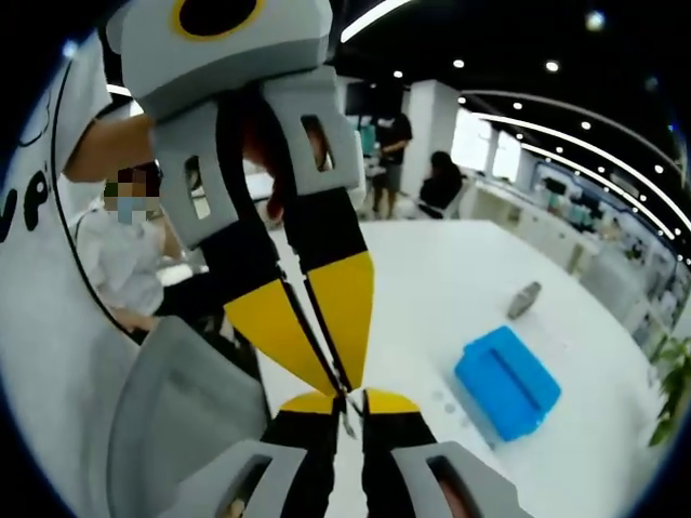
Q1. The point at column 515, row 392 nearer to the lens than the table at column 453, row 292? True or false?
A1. true

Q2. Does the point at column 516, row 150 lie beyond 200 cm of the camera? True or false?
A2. true

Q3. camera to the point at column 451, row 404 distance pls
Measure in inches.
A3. approx. 9.7 in

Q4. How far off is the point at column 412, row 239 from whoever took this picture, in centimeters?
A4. approx. 70.3 cm

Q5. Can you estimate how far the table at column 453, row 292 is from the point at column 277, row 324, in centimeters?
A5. approx. 49.2 cm

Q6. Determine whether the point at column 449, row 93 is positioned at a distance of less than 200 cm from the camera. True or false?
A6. false

